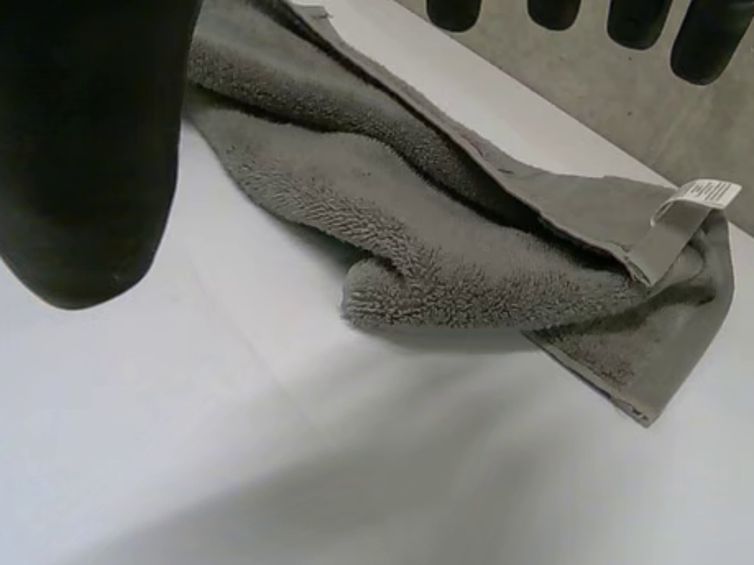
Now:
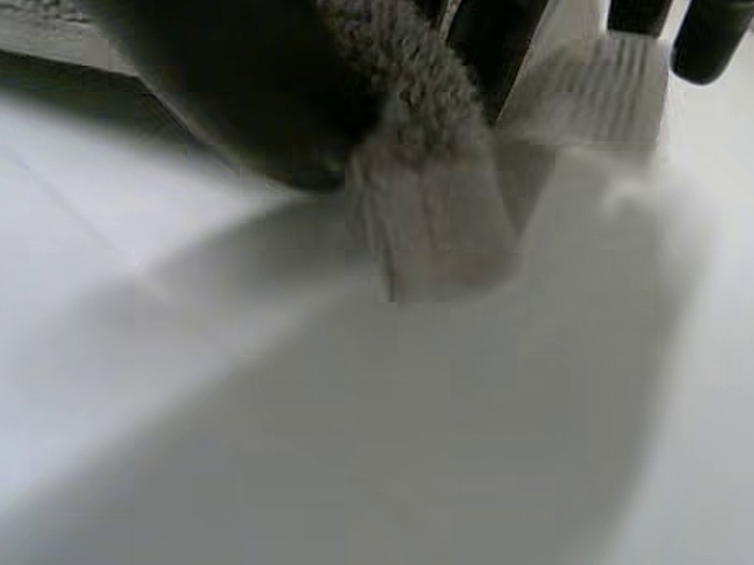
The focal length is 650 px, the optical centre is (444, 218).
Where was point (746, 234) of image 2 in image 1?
out of view
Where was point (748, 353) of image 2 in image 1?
out of view
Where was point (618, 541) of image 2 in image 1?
out of view
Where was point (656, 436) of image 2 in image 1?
out of view
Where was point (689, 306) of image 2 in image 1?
out of view
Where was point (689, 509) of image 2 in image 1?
out of view
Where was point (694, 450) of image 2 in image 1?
out of view
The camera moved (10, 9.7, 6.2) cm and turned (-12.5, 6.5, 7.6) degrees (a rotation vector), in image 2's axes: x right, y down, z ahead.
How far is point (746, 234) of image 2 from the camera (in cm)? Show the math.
Match in image 1: out of view, so can't triangulate
Depth by eye ≈ 28.2 cm
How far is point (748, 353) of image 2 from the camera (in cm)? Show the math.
Match in image 1: out of view, so can't triangulate
Depth by eye ≈ 23.5 cm
